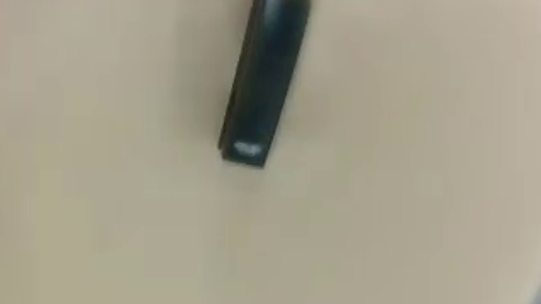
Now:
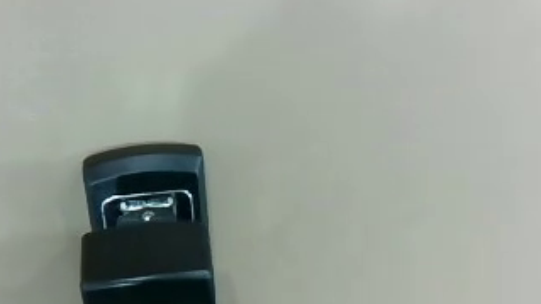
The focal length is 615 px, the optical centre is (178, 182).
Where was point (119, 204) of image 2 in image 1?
out of view
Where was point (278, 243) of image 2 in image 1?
[325, 43]
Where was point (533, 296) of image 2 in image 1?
[437, 126]
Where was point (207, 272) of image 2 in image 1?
[309, 8]
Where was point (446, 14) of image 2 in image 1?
out of view
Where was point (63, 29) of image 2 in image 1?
out of view
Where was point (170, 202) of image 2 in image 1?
[290, 3]
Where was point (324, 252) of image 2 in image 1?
[343, 55]
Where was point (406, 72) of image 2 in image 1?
out of view
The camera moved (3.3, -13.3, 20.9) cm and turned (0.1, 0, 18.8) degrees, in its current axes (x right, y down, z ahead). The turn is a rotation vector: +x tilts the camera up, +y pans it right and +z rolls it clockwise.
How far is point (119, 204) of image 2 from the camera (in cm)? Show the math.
In image 1: out of view, so can't triangulate
Depth ≈ 16.1 cm
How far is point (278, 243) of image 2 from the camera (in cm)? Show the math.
In image 1: (325, 43)
Lens distortion: too large to triangulate
Depth ≈ 17.7 cm
